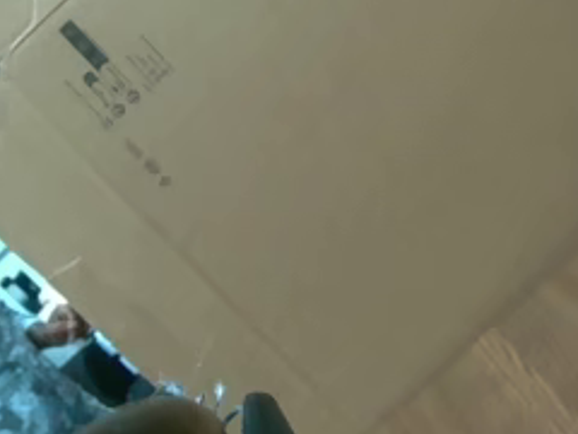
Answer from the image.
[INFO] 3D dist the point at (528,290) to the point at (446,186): 0.18 meters
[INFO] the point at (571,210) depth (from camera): 1.06 meters
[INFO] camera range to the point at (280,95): 0.94 meters
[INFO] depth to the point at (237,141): 0.95 meters
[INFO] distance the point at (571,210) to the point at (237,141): 0.46 meters
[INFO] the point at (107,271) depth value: 0.96 meters
